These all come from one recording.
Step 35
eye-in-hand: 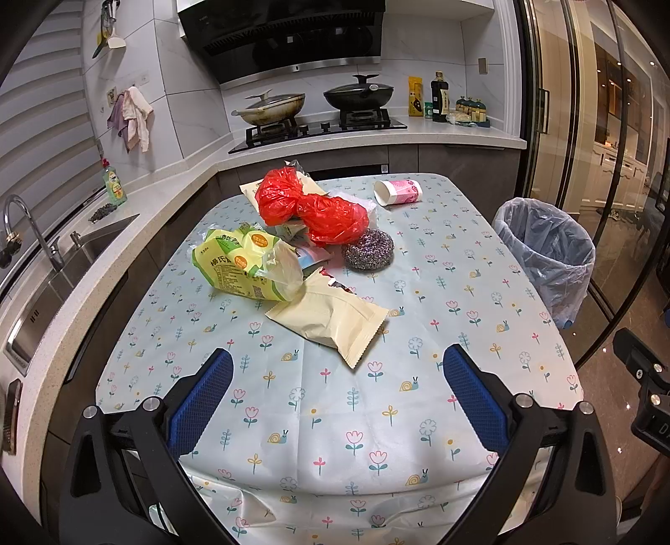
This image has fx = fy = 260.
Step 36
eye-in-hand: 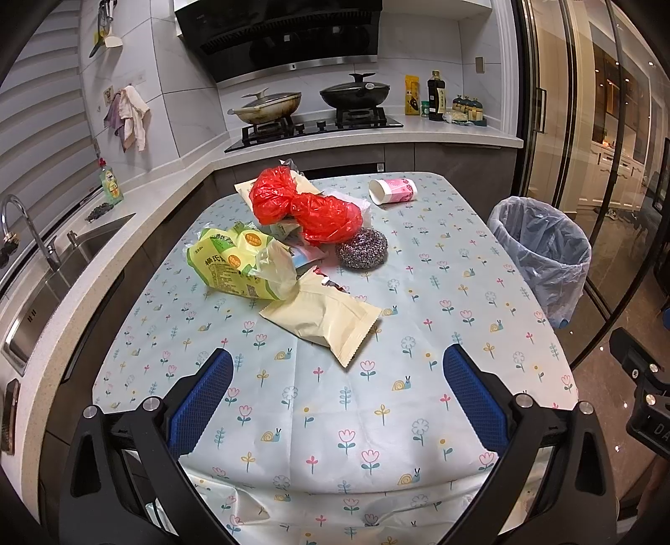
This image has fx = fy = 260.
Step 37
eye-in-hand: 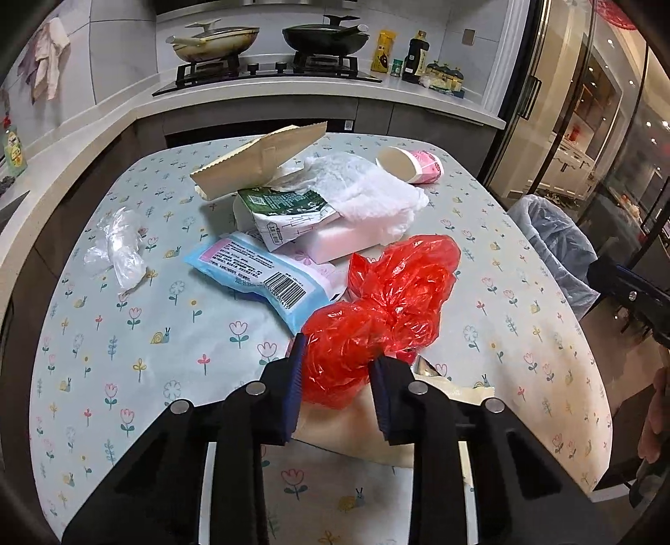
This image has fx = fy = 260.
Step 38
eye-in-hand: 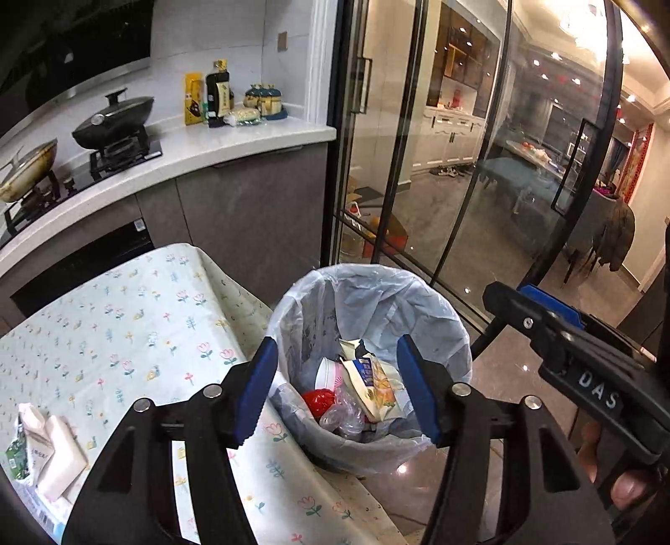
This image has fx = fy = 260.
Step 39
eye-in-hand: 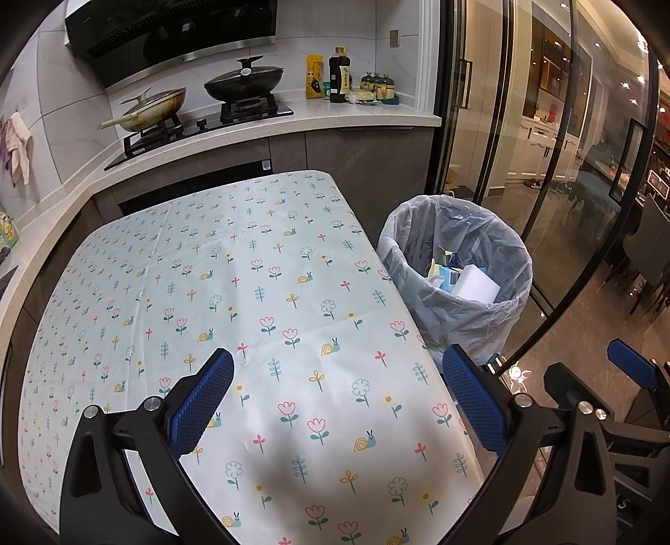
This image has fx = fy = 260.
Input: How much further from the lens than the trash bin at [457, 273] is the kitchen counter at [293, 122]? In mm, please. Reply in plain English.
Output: The kitchen counter at [293, 122] sits deeper in the scene than the trash bin at [457, 273], by 294 mm.
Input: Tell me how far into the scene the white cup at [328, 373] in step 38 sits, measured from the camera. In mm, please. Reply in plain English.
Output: Seen from the camera, the white cup at [328, 373] in step 38 lies at a depth of 424 mm.
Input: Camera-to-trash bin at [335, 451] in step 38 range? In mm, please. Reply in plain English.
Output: The camera sees the trash bin at [335, 451] in step 38 at a depth of 203 mm.
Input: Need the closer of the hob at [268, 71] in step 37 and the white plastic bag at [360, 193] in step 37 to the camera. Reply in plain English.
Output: In the depth comparison of the hob at [268, 71] in step 37 and the white plastic bag at [360, 193] in step 37, the closer one is the white plastic bag.
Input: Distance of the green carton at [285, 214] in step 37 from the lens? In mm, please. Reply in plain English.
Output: The green carton at [285, 214] in step 37 is at a depth of 188 mm.
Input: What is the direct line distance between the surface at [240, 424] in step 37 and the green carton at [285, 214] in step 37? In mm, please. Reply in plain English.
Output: The Euclidean distance from the surface at [240, 424] in step 37 to the green carton at [285, 214] in step 37 measures 155 mm.
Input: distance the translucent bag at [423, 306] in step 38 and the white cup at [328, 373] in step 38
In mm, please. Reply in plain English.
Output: The segment joining the translucent bag at [423, 306] in step 38 and the white cup at [328, 373] in step 38 has a length of 202 mm.
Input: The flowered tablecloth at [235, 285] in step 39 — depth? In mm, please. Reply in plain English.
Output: The camera sees the flowered tablecloth at [235, 285] in step 39 at a depth of 303 mm.
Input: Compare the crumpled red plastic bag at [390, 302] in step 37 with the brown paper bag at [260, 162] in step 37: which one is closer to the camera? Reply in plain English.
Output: Of the crumpled red plastic bag at [390, 302] in step 37 and the brown paper bag at [260, 162] in step 37, the shallower in depth is the crumpled red plastic bag.
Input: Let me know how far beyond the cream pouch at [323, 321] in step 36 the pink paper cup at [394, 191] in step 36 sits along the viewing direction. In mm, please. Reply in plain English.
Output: Relative to the cream pouch at [323, 321] in step 36, the pink paper cup at [394, 191] in step 36 is further back by 214 mm.
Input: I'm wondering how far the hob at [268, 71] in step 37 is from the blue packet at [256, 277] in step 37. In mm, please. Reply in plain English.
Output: The estimated distance from the hob at [268, 71] in step 37 to the blue packet at [256, 277] in step 37 is 815 mm.
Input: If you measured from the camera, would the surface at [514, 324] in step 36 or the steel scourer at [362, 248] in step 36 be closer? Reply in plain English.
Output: Comparing the surface at [514, 324] in step 36 with the steel scourer at [362, 248] in step 36, the nearer to the camera is the surface at [514, 324] in step 36.
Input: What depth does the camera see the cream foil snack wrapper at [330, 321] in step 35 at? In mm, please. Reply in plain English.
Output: Relative to the camera, the cream foil snack wrapper at [330, 321] in step 35 sits at a depth of 267 mm.
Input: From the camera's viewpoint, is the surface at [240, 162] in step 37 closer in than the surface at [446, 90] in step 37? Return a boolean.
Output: True
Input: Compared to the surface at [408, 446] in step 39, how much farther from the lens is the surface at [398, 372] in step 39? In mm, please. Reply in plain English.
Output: Seen from the camera, the surface at [398, 372] in step 39 lies further off than the surface at [408, 446] in step 39 by about 50 mm.
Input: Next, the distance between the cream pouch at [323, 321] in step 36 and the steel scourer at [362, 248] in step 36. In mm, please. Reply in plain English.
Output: distance from the cream pouch at [323, 321] in step 36 to the steel scourer at [362, 248] in step 36 is roughly 132 mm
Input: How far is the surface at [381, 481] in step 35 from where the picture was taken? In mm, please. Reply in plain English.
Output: Seen from the camera, the surface at [381, 481] in step 35 lies at a depth of 163 mm.
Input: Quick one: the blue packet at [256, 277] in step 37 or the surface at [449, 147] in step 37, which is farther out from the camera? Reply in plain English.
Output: Between the surface at [449, 147] in step 37 and the blue packet at [256, 277] in step 37, the greater distance from the camera belongs to the surface at [449, 147] in step 37.
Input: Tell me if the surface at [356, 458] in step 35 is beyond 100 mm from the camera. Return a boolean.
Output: True
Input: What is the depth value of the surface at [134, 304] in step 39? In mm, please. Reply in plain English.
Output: The distance between the lens and the surface at [134, 304] in step 39 is 282 mm.
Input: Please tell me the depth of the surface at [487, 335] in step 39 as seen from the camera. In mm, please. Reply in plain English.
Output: The camera sees the surface at [487, 335] in step 39 at a depth of 292 mm.
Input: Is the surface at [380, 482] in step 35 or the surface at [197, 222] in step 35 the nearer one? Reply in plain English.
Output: Between the surface at [380, 482] in step 35 and the surface at [197, 222] in step 35, the one that comes first in depth is the surface at [380, 482] in step 35.
